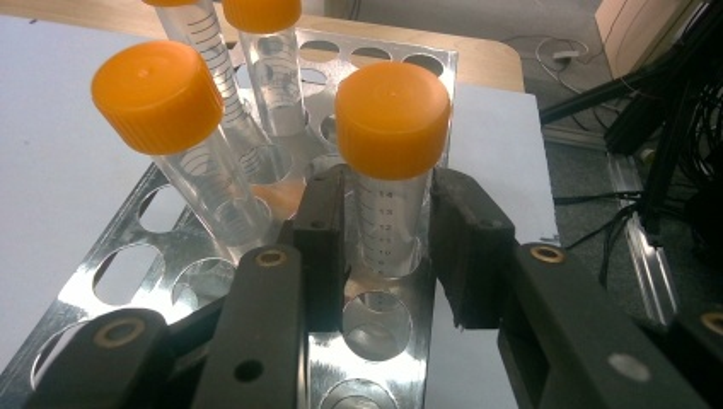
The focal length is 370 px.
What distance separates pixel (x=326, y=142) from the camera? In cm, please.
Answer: 12.5
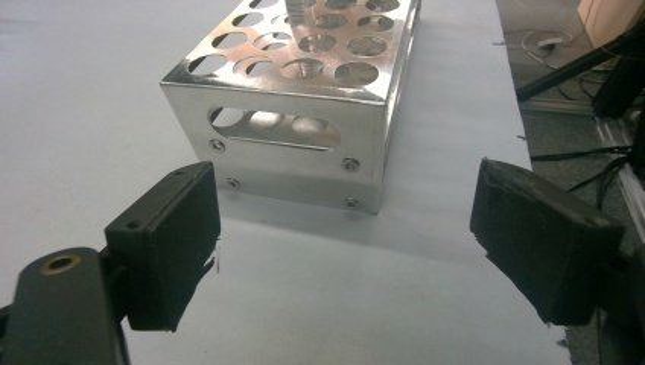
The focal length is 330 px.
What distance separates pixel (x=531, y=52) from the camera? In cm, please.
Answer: 153.8
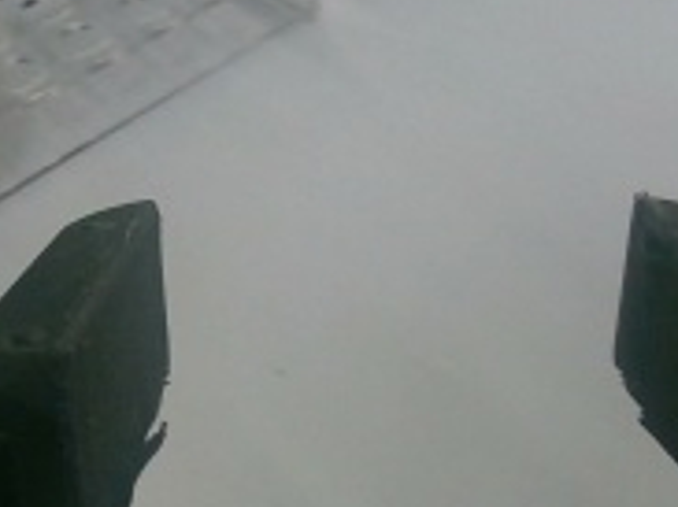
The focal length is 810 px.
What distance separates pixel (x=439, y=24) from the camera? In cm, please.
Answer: 31.1
